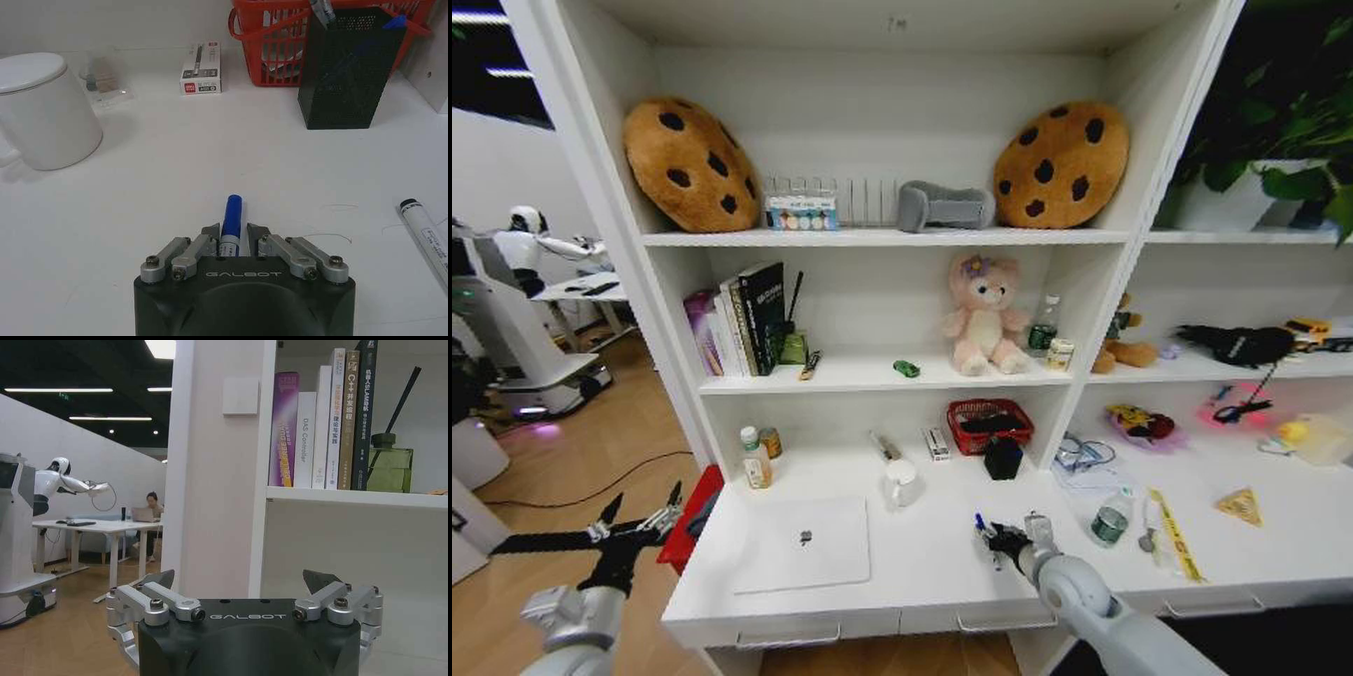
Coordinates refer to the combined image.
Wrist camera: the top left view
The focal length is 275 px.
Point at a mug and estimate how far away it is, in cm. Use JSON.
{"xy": [43, 111], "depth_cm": 25.5}
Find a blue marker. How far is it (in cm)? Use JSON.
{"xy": [231, 218], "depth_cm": 21.9}
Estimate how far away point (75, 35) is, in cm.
52.7
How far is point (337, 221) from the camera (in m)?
0.23
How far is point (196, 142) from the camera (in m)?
0.32
